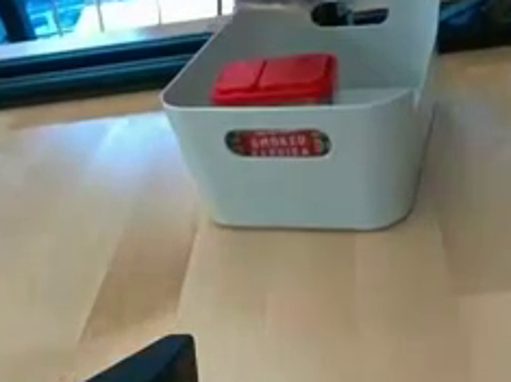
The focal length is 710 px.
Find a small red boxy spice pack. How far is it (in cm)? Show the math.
Position in the image: (272, 81)
Endpoints: (216, 80), (335, 80)
Size in the image = 335 - 216 = 119 px
Actual size ≈ 6.4 cm
Depth = focal length × actual size / size in the image = 710 × 6.4 / 119 = 38.2 cm
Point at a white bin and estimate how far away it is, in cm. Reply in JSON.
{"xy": [346, 189], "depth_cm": 36.4}
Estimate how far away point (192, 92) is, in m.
0.399
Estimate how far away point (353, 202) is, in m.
0.370
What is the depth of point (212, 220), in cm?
42.0
